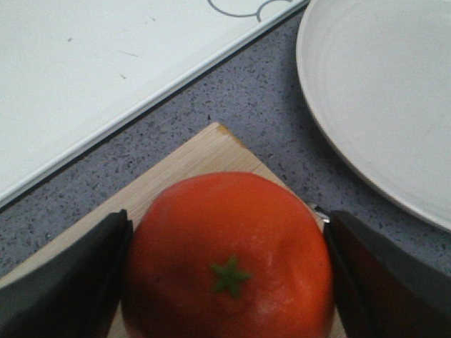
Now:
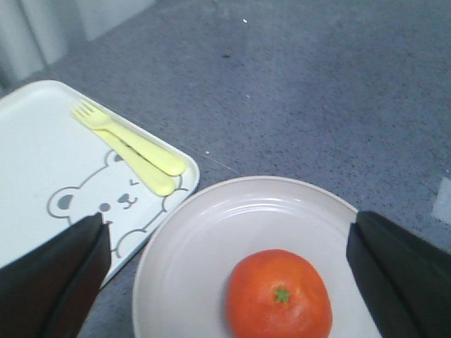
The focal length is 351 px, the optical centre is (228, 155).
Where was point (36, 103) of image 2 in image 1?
out of view
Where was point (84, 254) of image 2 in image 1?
on the gripper
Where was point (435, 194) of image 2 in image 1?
out of view
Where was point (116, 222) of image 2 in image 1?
out of view
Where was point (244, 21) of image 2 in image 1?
out of view
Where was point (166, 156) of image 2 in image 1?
out of view
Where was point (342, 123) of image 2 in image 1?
out of view
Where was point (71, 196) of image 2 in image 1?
out of view
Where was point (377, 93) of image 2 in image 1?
out of view
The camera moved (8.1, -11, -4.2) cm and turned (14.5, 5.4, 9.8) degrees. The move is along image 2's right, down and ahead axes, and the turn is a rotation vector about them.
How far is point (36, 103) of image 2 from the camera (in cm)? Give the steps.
In image 1: out of view, so can't triangulate
Depth by eye ≈ 41.4 cm
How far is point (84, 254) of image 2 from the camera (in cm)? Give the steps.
In image 1: it moves with the camera, so can't triangulate
Depth by eye ≈ 9.8 cm
